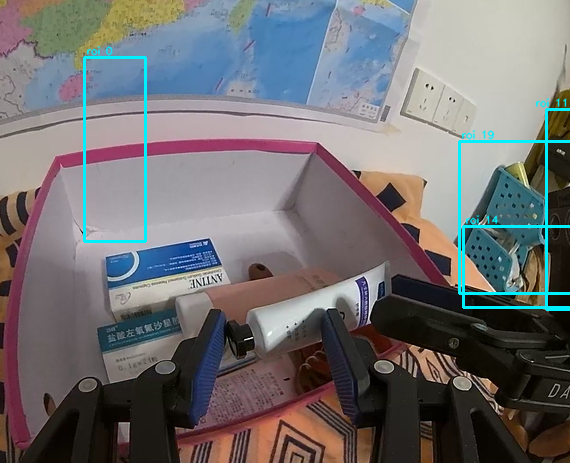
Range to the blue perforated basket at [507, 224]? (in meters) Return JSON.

{"value_m": 0.673}

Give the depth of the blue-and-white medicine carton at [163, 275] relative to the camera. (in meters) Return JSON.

{"value_m": 0.214}

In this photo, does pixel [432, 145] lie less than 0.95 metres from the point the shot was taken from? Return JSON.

{"value": true}

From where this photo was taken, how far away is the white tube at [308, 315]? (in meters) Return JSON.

{"value_m": 0.120}

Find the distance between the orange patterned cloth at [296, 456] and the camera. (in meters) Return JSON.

{"value_m": 0.153}

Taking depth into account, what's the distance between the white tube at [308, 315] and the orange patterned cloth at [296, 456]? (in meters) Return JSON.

{"value_m": 0.135}

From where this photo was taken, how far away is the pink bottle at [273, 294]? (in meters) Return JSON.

{"value_m": 0.216}

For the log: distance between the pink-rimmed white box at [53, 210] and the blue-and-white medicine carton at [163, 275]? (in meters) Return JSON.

{"value_m": 0.120}

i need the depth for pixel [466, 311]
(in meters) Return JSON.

{"value_m": 0.136}

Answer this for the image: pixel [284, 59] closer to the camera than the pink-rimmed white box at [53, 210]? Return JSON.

{"value": false}

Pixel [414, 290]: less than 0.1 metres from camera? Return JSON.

{"value": false}

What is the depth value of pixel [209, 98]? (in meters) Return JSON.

{"value_m": 0.266}

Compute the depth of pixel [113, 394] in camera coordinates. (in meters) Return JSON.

{"value_m": 0.058}

